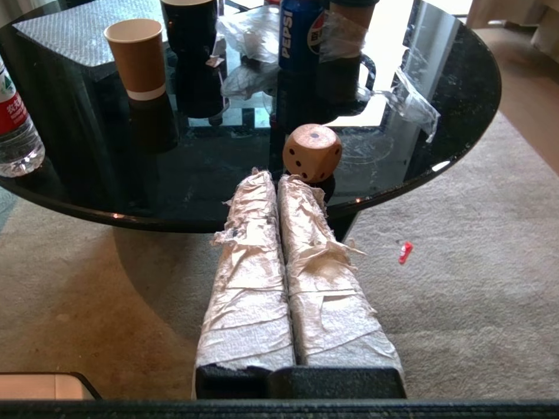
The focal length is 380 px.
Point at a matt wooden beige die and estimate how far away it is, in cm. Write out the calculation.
Location: (313, 152)
Opposite edges: (288, 138), (336, 166)
Size in pixels = √((336 - 288)² + (166 - 138)²) = 56 px
Real size ≈ 6.3 cm
Depth = focal length · real size / size in pixels = 380 · 6.3 / 56 = 42.8 cm
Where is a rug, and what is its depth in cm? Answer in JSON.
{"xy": [85, 300], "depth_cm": 85.1}
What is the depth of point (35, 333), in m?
0.798
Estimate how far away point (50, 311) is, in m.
0.834
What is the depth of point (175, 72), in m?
0.642
